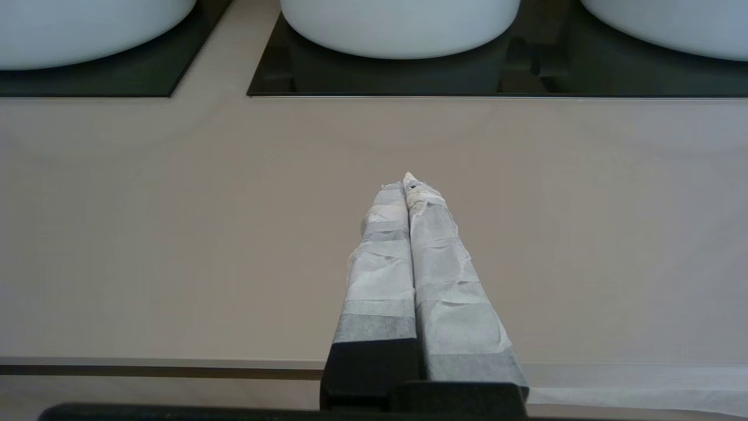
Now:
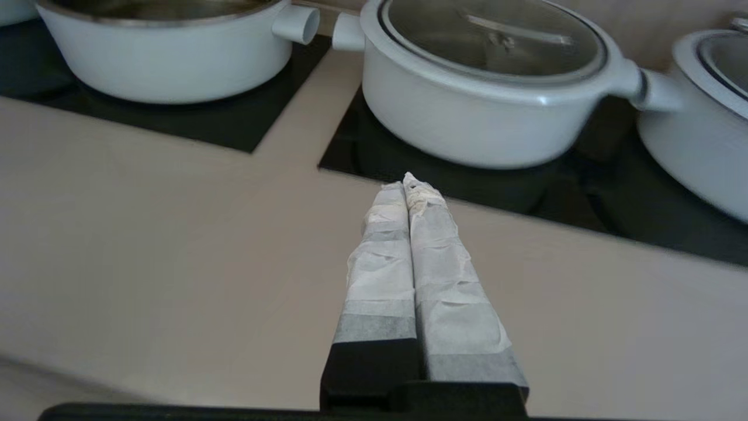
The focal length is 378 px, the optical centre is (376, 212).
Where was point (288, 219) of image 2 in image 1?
[223, 151]
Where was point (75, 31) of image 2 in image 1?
out of view
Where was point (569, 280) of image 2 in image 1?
[543, 148]
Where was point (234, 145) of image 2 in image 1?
[149, 93]
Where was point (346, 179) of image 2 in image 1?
[283, 100]
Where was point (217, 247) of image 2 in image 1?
[145, 194]
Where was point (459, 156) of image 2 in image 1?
[401, 53]
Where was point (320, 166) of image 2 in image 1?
[250, 94]
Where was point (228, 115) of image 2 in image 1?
[138, 66]
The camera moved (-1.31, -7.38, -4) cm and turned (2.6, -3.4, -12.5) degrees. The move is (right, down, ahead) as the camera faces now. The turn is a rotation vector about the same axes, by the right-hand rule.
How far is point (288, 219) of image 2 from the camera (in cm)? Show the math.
Same point in image 1: (223, 151)
Lens distortion: small
Without the rotation = (223, 151) rotated by (-2.6, 3.4, 12.5) degrees = (264, 141)
Shift in y = 141 − 219 = -78 px
Pixels from centre = 141 − 212 = -71 px
Depth = (focal length × move down − pixels from centre × move ahead) / shift = (378 × (-7.38) − (-71) × (-4)) / (-78) = (-2789.64 − 284) / (-78) = -3073.64 / (-78) = 39.4 cm
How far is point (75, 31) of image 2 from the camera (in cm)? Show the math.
Same point in image 1: out of view, so can't triangulate
Estimated depth ≈ 42.3 cm
